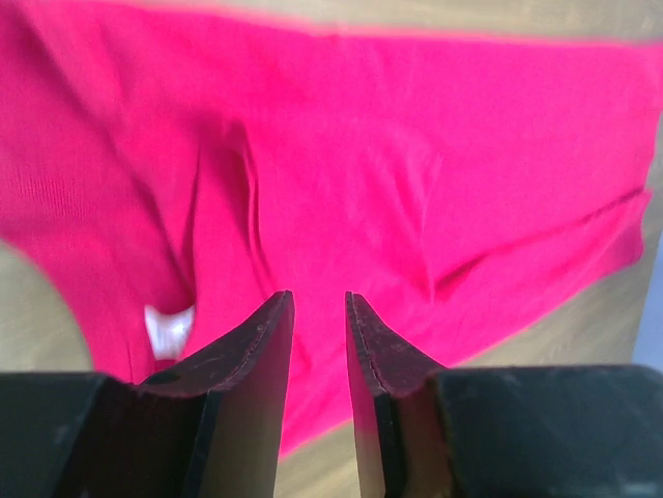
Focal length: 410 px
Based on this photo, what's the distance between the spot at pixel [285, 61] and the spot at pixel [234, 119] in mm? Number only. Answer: 40
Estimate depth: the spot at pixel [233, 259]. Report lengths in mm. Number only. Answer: 220
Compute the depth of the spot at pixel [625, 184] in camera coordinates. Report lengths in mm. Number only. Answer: 491
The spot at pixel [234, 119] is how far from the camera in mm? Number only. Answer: 198
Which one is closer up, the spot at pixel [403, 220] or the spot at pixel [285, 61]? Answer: spot at pixel [285, 61]
